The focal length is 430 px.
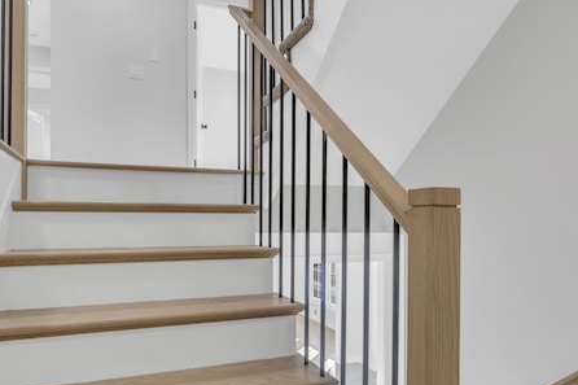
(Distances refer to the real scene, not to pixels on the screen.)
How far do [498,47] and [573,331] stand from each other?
135cm

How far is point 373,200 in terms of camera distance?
10.8 feet

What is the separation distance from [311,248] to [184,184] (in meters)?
1.50

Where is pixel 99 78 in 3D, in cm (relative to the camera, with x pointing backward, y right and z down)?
(-352, -162, -97)

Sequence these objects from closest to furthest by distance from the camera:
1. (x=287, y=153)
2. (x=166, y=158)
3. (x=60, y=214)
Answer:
(x=60, y=214)
(x=287, y=153)
(x=166, y=158)

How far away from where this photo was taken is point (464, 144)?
2591 millimetres

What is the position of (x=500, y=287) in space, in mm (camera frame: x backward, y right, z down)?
(-2511, 1180, 537)

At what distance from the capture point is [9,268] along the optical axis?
1339 mm

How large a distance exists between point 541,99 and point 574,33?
1.06ft

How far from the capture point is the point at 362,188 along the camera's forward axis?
3072 mm

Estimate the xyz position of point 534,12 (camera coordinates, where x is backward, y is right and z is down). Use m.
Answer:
(-1.95, 1.03, -0.76)

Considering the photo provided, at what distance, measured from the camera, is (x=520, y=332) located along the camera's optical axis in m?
2.37

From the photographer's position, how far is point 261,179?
2.04 metres

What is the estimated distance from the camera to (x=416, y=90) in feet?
7.04

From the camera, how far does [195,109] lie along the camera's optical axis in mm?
3847

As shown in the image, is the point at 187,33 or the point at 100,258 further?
the point at 187,33

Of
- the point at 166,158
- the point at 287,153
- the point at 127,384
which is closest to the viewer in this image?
the point at 127,384

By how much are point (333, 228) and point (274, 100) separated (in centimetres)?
134

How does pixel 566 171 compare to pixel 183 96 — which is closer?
pixel 566 171

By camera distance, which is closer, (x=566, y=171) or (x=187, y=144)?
(x=566, y=171)

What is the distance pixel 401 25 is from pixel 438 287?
132 cm

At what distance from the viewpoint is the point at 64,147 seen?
11.1ft

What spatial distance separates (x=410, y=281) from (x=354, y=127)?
1542 mm
